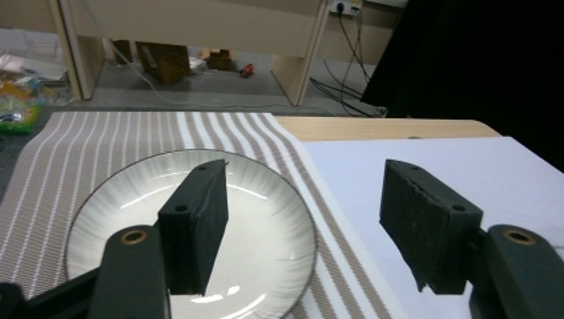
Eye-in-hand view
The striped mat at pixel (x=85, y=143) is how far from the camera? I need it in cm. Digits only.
31.4

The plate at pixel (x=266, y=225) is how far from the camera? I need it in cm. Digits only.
27.1

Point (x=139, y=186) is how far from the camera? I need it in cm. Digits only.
25.7

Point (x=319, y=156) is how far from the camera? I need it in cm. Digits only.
38.0

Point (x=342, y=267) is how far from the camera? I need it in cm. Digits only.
25.7

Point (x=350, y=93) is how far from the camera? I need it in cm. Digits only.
221.2

